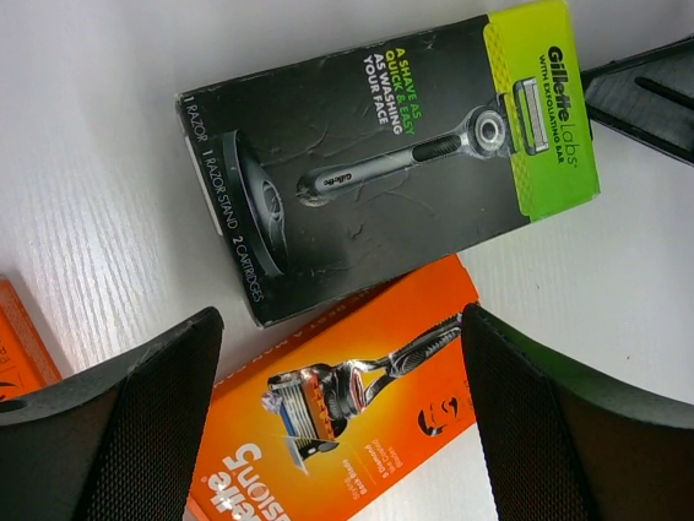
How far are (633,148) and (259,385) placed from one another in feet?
0.899

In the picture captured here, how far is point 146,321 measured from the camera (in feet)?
0.761

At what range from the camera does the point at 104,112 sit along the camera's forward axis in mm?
213

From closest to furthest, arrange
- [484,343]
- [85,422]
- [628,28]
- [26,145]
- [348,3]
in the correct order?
1. [85,422]
2. [484,343]
3. [26,145]
4. [348,3]
5. [628,28]

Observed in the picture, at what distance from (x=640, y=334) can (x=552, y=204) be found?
6.60 inches

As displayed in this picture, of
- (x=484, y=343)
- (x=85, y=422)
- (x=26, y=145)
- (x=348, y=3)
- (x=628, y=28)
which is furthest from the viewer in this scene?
(x=628, y=28)

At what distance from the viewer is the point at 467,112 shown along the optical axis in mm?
209

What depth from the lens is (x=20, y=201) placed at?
0.684 feet

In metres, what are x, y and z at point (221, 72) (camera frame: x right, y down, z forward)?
(-0.060, -0.089, 0.226)

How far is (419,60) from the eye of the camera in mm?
199

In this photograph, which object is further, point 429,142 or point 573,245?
point 573,245

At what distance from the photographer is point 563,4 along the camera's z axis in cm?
21.8

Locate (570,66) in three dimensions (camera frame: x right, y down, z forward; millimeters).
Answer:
(105, -91, 223)

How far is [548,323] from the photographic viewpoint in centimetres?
30.8

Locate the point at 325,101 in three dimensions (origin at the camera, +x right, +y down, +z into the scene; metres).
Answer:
(-0.009, -0.064, 0.192)

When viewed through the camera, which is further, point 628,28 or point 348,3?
point 628,28

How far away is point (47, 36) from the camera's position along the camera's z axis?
0.664ft

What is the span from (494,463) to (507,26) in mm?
181

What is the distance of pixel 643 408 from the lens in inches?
2.81

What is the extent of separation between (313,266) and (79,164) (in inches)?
4.59

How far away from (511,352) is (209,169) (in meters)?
0.133

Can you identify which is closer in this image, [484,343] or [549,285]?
[484,343]

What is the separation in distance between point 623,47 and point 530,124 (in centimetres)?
13.4
